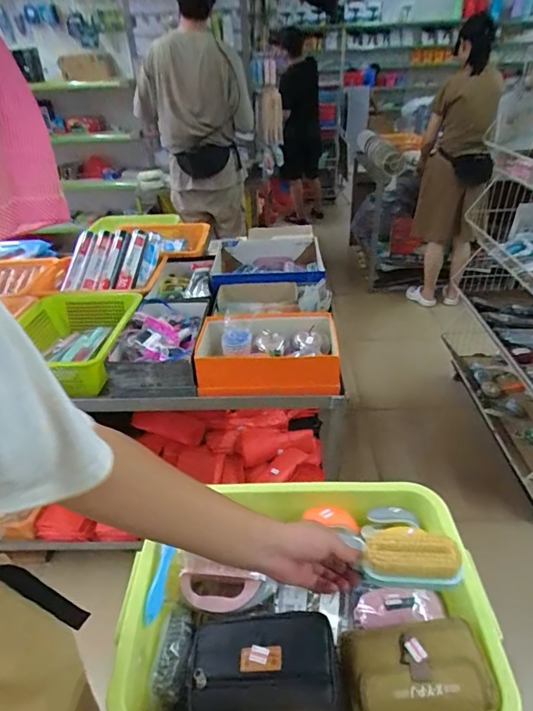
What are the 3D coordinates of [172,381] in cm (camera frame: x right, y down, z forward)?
(-21.5, 6.0, 100.5)

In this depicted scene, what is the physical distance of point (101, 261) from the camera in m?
1.408

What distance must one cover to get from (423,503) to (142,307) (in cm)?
88.2

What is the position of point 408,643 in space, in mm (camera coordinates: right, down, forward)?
(177, 359, 548)

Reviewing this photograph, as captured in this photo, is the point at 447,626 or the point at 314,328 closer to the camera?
the point at 447,626

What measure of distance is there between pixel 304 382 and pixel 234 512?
0.476 meters

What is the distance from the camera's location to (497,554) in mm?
1478

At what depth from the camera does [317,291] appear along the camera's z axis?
4.033 ft

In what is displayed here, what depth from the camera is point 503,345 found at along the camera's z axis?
1.623m

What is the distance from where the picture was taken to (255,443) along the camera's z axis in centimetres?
157.3

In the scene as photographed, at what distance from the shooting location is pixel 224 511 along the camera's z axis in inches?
19.99

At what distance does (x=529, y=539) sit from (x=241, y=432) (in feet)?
3.370

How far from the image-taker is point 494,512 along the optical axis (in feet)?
5.078

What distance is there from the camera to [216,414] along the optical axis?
62.99 inches

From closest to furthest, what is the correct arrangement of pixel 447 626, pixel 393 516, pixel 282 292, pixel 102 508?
pixel 102 508 → pixel 447 626 → pixel 393 516 → pixel 282 292

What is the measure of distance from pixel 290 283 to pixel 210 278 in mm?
267

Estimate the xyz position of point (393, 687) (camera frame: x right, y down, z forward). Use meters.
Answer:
(0.150, 0.394, 0.522)

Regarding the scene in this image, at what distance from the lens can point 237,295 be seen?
1.327 meters

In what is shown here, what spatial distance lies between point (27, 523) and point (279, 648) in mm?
1025

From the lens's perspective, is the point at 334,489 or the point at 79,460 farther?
the point at 334,489

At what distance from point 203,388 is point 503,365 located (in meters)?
1.560

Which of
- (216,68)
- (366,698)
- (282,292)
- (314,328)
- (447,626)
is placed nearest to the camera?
(366,698)
